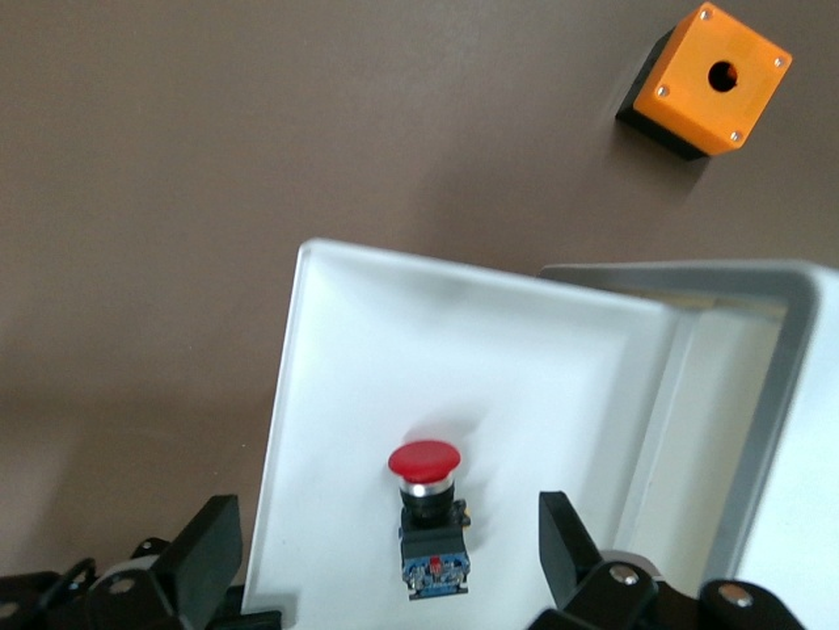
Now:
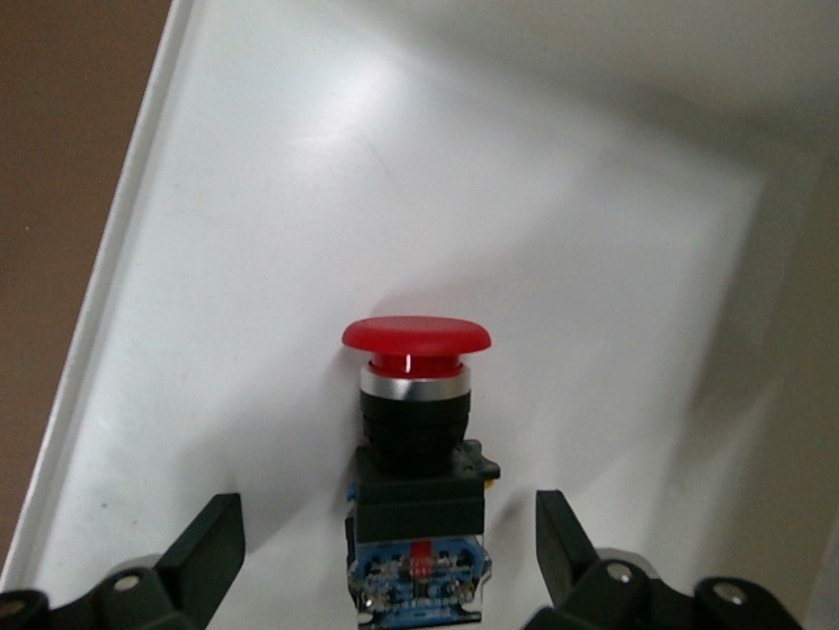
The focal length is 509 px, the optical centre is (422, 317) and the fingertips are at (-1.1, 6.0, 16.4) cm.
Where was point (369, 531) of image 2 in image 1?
[409, 553]
